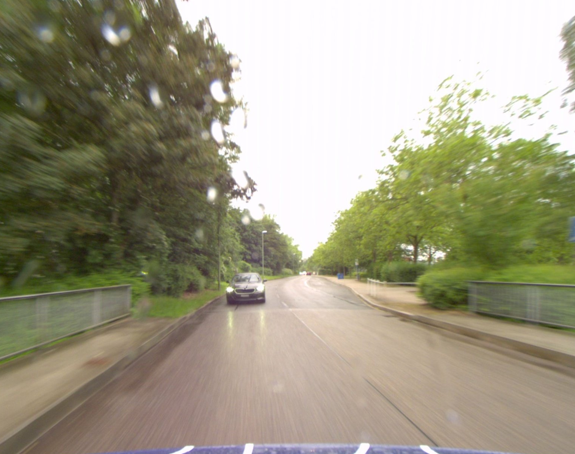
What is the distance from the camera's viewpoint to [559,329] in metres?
8.28

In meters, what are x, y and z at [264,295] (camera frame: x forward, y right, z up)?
(17.21, -1.26, -3.49)

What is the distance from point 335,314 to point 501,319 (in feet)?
20.3

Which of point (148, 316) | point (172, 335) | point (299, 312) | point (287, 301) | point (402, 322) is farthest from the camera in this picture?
point (287, 301)

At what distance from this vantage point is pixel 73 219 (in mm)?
8880

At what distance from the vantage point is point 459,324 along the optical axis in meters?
10.6

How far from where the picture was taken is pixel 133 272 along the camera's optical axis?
452 inches

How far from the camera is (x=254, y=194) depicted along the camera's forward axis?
1348cm

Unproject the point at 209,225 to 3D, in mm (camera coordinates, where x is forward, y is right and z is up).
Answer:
(22046, -5263, 91)

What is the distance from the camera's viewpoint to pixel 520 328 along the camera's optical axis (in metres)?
8.89

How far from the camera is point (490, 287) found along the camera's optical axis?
1062cm

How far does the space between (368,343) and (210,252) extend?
58.0ft

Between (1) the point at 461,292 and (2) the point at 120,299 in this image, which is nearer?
(2) the point at 120,299

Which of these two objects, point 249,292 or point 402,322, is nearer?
point 402,322

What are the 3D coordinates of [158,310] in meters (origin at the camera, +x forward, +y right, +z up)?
(11.04, -4.49, -2.83)

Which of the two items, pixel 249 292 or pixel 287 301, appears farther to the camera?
pixel 287 301

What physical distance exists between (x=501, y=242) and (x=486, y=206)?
146 cm

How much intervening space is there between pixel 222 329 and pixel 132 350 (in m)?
3.53

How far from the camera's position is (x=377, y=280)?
138 feet

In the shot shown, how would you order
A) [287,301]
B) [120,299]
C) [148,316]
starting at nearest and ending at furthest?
[120,299]
[148,316]
[287,301]

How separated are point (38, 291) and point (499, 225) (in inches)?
505

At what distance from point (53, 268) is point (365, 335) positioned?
1008 cm

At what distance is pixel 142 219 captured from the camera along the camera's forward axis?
39.5 feet
